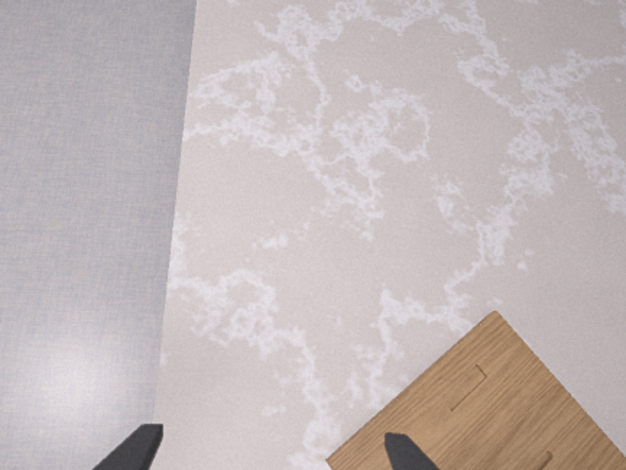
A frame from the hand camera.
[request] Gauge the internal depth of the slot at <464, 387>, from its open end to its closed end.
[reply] roughly 0.4 centimetres
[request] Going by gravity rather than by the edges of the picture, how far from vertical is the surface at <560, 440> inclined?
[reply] roughly 90°
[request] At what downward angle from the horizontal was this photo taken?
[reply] roughly 65°
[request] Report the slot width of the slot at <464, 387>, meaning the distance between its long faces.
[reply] roughly 1.3 centimetres
